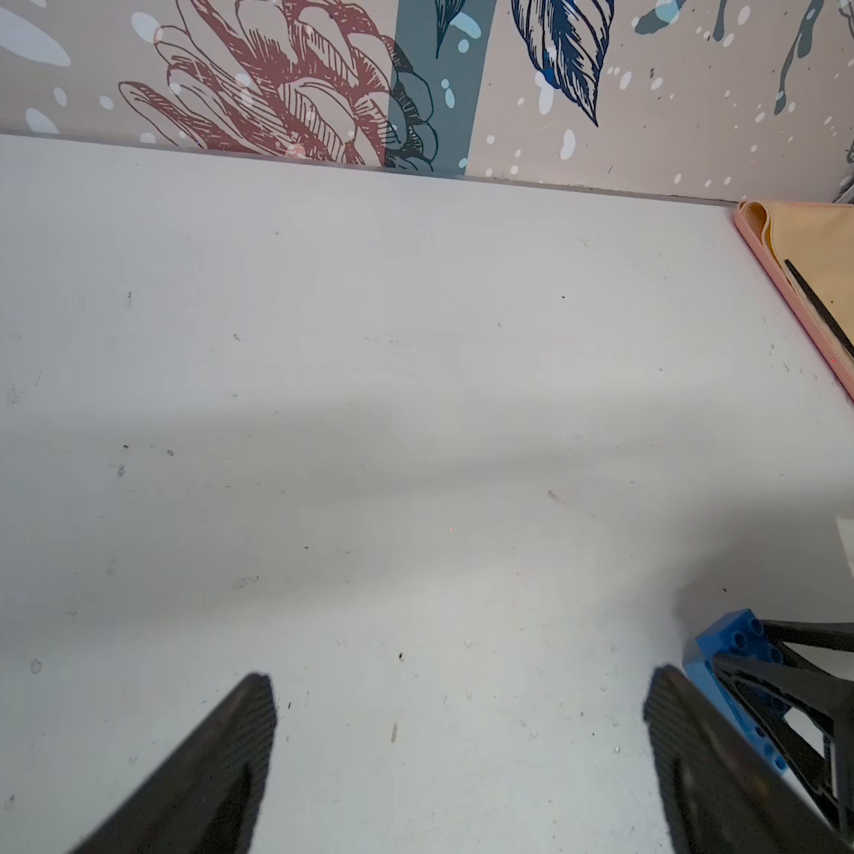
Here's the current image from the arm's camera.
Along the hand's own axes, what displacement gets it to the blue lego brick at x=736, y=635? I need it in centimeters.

15.3 cm right, 12.8 cm down and 12.0 cm forward

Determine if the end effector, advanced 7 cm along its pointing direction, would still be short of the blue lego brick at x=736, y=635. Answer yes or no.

yes

